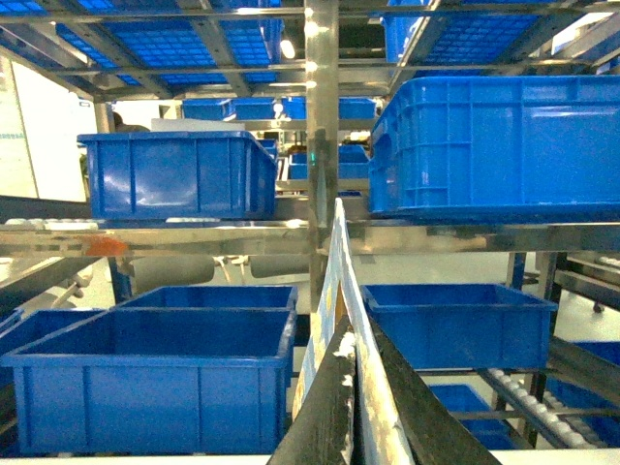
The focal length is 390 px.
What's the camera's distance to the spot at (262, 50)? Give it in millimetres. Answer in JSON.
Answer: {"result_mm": 911}
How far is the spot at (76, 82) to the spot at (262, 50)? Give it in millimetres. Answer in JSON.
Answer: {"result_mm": 507}
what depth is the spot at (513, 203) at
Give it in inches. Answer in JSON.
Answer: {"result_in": 19.5}
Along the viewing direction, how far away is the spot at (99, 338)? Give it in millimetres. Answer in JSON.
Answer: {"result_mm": 894}
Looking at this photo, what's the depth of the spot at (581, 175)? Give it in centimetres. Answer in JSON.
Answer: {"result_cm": 49.8}
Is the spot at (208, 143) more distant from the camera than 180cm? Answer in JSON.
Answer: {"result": false}
